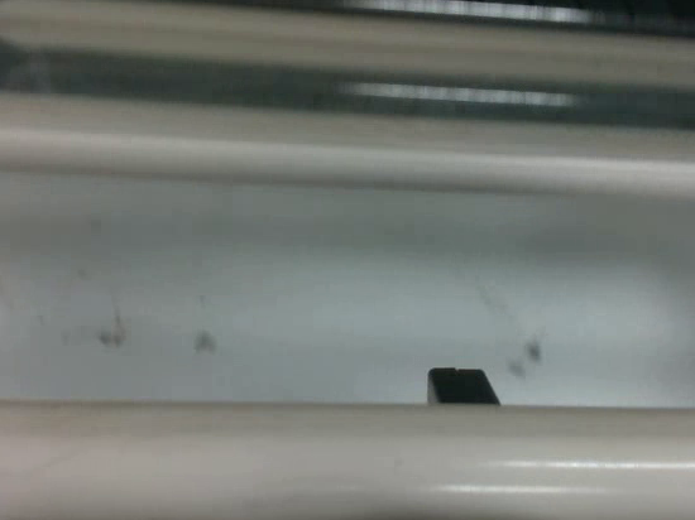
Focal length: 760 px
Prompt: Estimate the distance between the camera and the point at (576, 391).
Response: around 30.7 cm

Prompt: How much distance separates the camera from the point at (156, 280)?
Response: around 30.8 cm

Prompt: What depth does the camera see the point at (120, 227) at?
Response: around 31.9 cm

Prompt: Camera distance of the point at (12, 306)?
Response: around 29.4 cm

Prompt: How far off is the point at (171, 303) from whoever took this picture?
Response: around 30.4 cm

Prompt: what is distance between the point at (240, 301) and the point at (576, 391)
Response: around 13.9 cm

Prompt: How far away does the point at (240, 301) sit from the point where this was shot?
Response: around 30.9 cm

